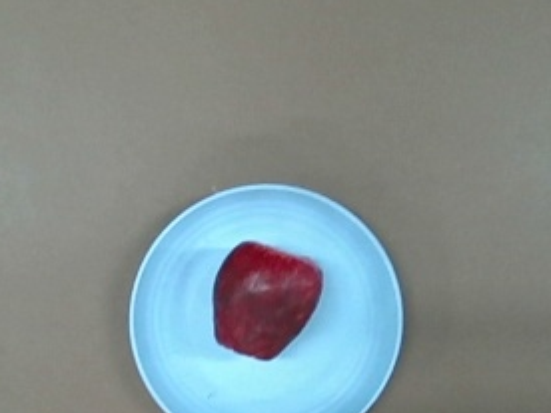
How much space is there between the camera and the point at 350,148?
0.595 metres

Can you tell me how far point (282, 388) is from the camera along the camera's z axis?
57.6 cm

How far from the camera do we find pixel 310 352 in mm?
576

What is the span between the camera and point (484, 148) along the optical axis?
60.0 cm

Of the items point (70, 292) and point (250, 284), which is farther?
point (70, 292)

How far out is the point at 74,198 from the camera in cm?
58.1

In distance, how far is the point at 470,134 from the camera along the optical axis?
0.600 metres

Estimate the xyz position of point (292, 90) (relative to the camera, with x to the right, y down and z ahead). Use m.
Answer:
(0.011, -0.083, 0.593)

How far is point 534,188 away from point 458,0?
148 millimetres

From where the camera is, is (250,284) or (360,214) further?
(360,214)

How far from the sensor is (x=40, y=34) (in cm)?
58.3

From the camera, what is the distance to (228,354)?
57.6cm

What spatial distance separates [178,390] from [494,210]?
27.2 centimetres

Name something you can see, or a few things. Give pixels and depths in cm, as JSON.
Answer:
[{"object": "apple", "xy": [266, 298], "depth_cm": 51.5}]

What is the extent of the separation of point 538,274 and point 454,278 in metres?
0.063

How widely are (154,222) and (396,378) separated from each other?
21.9 centimetres

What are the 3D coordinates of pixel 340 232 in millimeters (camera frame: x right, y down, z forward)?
(46, 20, 575)
